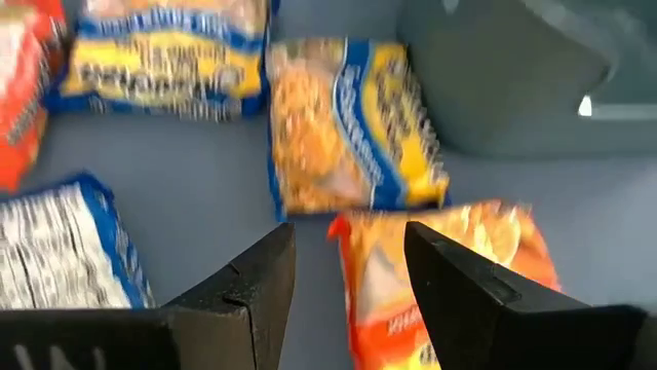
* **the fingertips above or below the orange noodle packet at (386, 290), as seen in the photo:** above
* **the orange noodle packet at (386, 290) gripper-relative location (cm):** right 1.8, then down 4.7, then forward 3.5
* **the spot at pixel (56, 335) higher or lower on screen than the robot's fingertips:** lower
